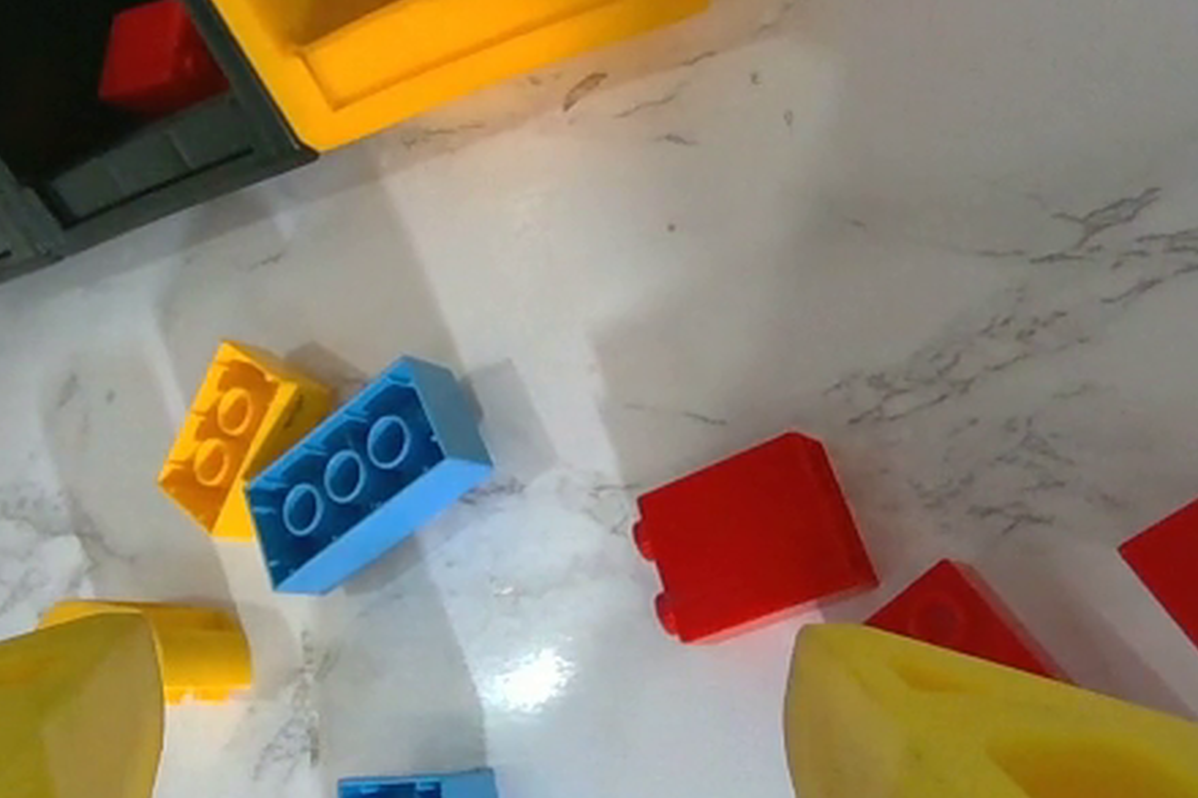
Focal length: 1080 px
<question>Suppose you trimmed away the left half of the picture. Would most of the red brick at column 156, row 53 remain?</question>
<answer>no</answer>
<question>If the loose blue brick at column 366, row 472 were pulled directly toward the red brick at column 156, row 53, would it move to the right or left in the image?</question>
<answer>left</answer>
